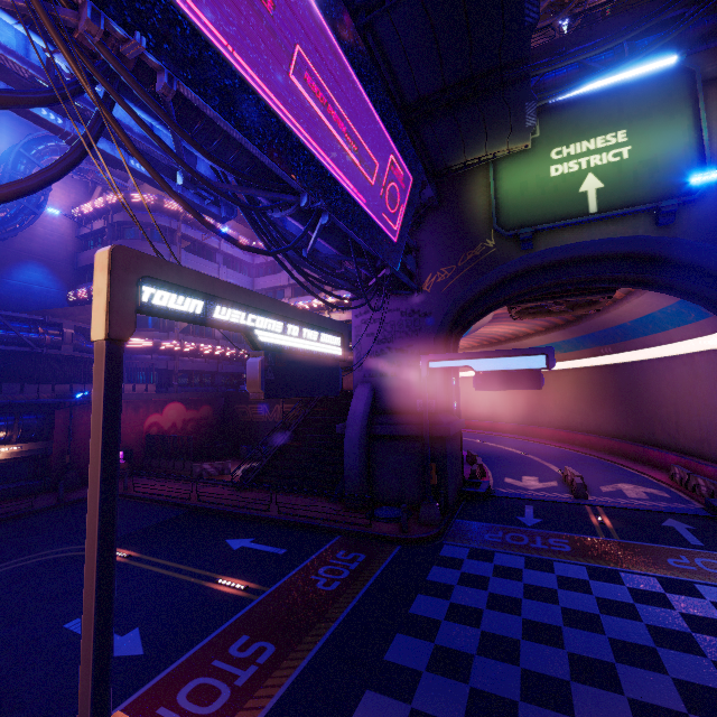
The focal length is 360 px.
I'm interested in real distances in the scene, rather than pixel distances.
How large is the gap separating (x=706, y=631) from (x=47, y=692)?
14.6 metres

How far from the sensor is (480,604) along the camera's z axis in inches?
386

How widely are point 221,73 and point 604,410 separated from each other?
120ft

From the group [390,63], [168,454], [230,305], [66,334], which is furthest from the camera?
[168,454]

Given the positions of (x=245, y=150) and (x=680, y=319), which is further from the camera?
(x=680, y=319)

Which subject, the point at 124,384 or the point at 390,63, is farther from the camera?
the point at 124,384

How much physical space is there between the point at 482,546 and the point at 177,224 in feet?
110

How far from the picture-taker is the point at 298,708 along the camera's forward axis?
670 cm

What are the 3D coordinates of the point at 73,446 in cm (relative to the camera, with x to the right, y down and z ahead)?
(-1873, 578, 2355)

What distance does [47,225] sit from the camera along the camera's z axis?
3081cm

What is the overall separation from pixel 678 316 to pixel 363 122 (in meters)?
22.0

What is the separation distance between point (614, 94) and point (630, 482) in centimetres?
2063

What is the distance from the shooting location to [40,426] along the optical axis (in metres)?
22.3

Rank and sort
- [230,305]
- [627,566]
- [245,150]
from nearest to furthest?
[230,305], [245,150], [627,566]

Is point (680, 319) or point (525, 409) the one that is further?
point (525, 409)

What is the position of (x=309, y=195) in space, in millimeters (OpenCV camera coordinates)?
(-1250, -4181, 9195)

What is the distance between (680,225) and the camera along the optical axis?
14.3m

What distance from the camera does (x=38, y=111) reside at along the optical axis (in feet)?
20.5

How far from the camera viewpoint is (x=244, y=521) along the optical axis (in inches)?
656

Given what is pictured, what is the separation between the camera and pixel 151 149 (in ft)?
24.2

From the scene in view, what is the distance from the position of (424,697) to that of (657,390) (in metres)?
27.6

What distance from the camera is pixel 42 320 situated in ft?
73.7

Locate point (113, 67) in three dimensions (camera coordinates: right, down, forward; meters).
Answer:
(-3.58, -4.26, 5.25)
